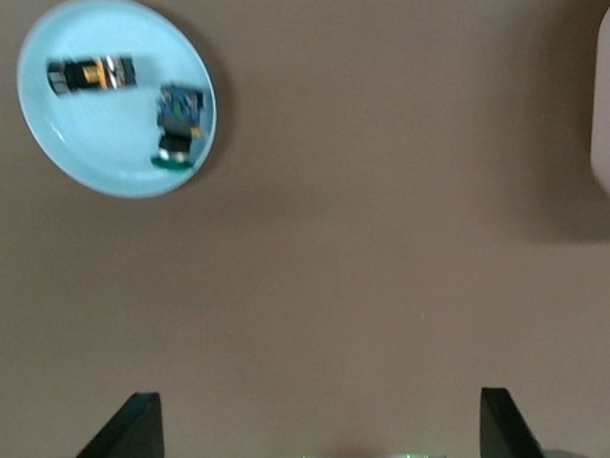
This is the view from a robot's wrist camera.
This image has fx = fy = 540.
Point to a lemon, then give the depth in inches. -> Can't see any lemon.
